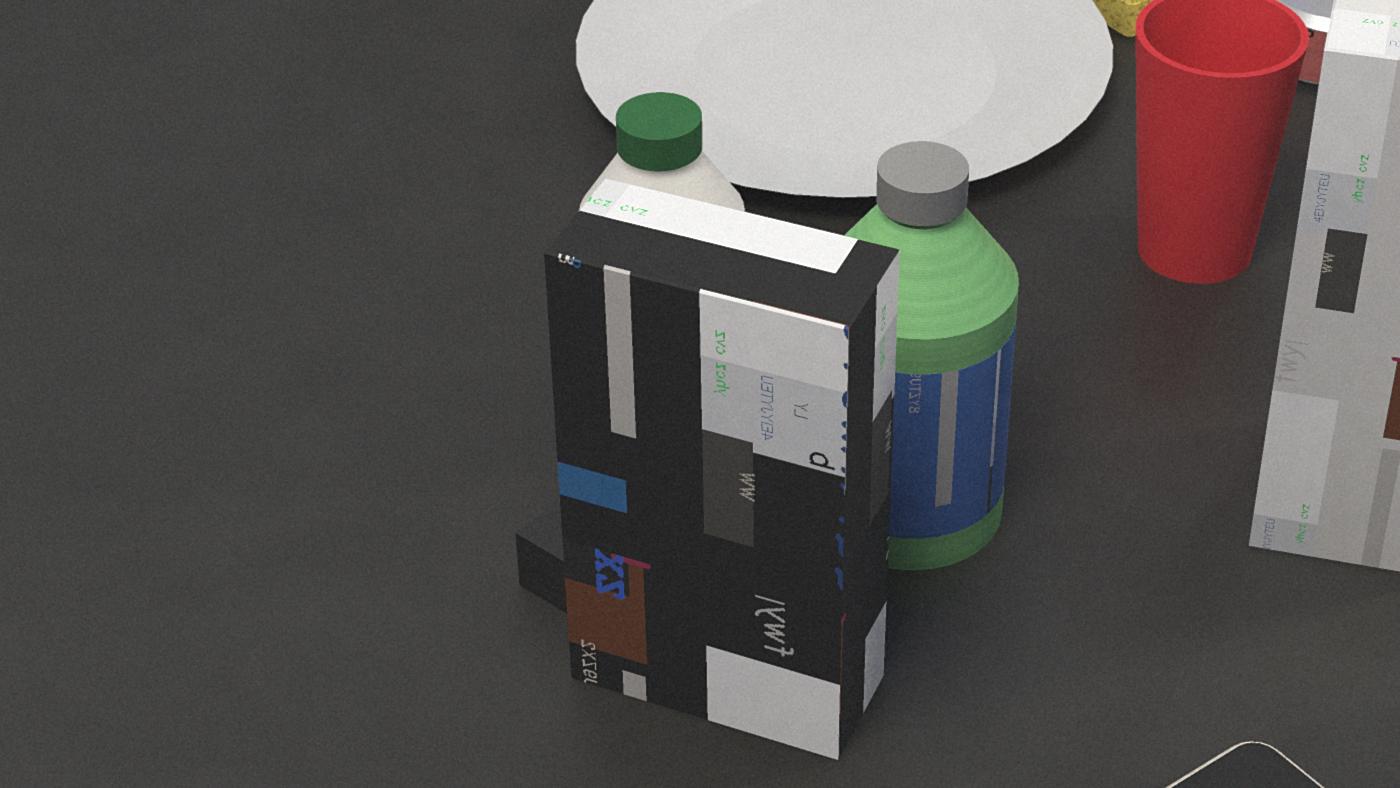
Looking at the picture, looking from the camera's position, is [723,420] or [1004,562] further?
[1004,562]

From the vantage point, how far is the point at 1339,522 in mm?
942

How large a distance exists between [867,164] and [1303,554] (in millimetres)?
273

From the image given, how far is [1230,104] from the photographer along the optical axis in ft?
3.33

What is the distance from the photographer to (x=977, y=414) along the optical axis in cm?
91.7

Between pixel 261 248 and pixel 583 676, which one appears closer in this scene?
pixel 583 676

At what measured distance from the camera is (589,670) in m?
0.91

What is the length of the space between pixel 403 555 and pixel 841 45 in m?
0.37

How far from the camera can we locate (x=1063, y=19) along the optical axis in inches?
47.60

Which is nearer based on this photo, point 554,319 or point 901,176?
point 554,319

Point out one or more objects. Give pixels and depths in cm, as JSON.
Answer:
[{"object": "plate", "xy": [853, 79], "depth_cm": 119.2}, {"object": "cup", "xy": [1210, 128], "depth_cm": 102.5}]

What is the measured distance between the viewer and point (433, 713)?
2.964 feet

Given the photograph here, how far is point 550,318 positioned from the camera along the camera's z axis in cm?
81.7

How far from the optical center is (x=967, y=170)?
2.900 feet

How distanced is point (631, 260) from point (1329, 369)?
0.835ft

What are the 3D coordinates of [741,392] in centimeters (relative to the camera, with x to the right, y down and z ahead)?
(1.2, 0.0, 80.3)

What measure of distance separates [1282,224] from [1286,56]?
0.09 metres

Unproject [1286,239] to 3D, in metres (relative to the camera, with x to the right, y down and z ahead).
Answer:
(0.238, -0.063, 1.102)
